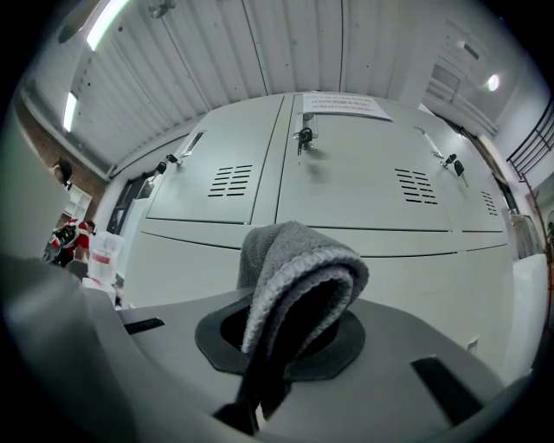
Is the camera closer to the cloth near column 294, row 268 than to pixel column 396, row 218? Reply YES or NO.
YES
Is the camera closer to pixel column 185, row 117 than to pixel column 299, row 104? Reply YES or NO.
NO
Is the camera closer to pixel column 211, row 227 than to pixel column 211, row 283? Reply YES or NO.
NO
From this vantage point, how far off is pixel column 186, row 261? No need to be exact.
15 centimeters
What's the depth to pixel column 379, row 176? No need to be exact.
15 centimeters
